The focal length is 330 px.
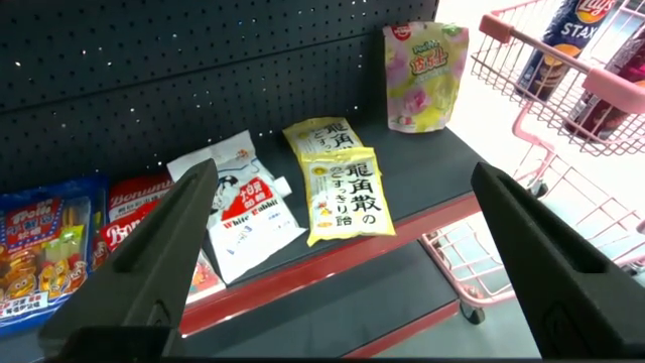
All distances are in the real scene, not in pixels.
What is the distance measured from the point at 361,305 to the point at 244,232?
1.555ft

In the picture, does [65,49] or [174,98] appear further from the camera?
[174,98]

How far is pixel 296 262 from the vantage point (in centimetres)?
48.4

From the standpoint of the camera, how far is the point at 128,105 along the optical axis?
1.713ft

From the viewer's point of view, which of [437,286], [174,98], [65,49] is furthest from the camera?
[437,286]

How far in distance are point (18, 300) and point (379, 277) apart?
0.72m

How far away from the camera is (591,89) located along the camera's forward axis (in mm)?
447

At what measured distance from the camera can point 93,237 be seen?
1.606 feet

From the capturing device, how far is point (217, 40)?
51.7cm

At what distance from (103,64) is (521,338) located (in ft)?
3.76

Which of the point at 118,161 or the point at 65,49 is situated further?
the point at 118,161

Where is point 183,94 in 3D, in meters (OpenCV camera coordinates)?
(-0.230, -0.156, 0.548)

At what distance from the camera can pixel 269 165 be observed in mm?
611

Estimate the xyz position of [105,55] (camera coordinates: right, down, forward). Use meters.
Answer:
(-0.310, -0.189, 0.468)

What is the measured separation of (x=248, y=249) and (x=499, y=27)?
0.54 metres

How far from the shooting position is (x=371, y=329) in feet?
2.63

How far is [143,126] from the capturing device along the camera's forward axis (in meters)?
0.55

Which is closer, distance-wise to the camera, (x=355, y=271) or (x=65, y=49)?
(x=65, y=49)

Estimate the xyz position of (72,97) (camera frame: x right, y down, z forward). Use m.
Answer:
(-0.369, -0.134, 0.483)

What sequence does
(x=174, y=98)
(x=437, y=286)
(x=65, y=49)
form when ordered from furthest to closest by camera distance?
(x=437, y=286) → (x=174, y=98) → (x=65, y=49)

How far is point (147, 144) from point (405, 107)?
1.578 ft

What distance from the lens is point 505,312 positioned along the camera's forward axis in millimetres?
963

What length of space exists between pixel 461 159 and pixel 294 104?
1.109 feet
